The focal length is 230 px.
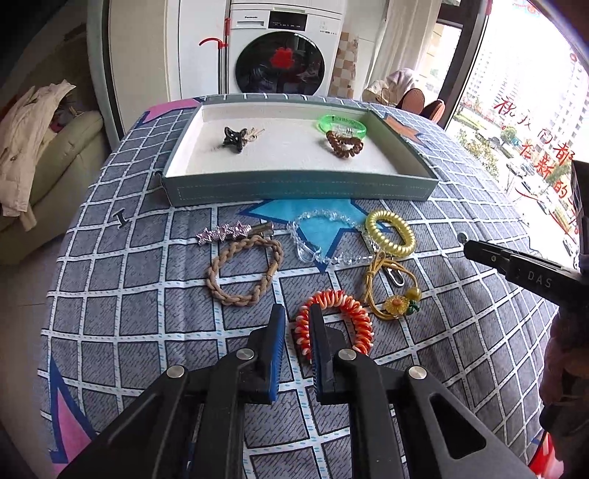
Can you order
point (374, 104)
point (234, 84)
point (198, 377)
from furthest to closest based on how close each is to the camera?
point (234, 84)
point (374, 104)
point (198, 377)

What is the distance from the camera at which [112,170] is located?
0.722 feet

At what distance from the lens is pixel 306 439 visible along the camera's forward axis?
0.333 feet

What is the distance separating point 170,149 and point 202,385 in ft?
0.97

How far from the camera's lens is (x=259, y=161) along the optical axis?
241mm

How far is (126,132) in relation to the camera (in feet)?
2.42

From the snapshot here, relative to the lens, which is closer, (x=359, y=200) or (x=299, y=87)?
(x=359, y=200)

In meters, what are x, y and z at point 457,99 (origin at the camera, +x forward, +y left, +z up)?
(0.771, -0.850, 0.808)

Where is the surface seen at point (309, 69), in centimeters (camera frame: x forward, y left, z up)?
(96.8, -6.7, 102.0)

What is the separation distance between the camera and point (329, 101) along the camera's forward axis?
42.0cm

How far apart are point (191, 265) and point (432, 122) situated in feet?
2.36

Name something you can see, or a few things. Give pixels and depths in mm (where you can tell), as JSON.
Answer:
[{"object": "clear bead bracelet", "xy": [320, 235]}, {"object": "star clip", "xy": [224, 232], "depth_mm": 173}, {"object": "teal tray", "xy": [295, 188], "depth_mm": 202}, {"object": "brown coil", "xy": [344, 146]}, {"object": "orange-and-white coil bracelet", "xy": [347, 309]}, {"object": "gold coil", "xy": [390, 232]}]

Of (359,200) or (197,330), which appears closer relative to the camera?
(197,330)

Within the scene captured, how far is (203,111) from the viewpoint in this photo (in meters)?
0.29

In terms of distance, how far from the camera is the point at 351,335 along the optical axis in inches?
5.69

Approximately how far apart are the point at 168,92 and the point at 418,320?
111.7cm

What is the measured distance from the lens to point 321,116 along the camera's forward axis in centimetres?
33.4

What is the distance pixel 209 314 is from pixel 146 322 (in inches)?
1.95
